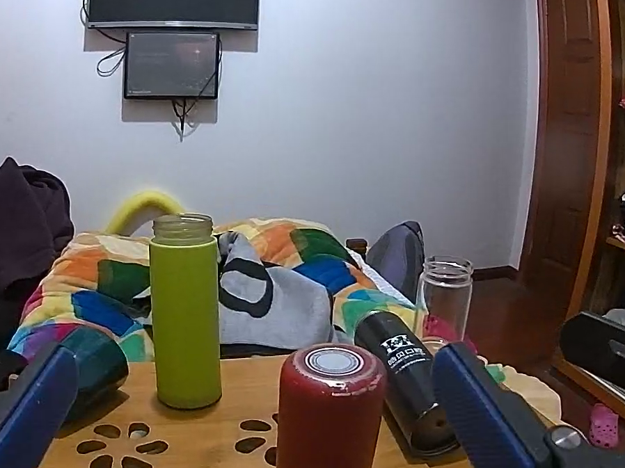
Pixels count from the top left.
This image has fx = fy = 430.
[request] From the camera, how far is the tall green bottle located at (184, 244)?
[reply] approximately 35.8 centimetres
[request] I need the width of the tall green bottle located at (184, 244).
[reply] approximately 6.0 centimetres
